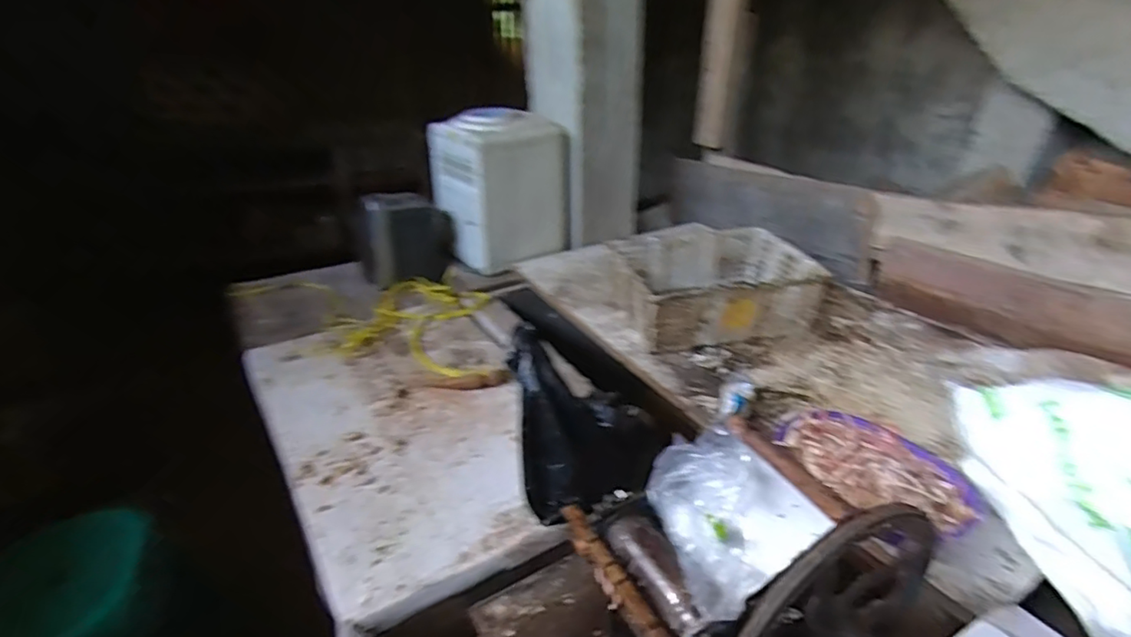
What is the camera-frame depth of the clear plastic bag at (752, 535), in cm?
61.7
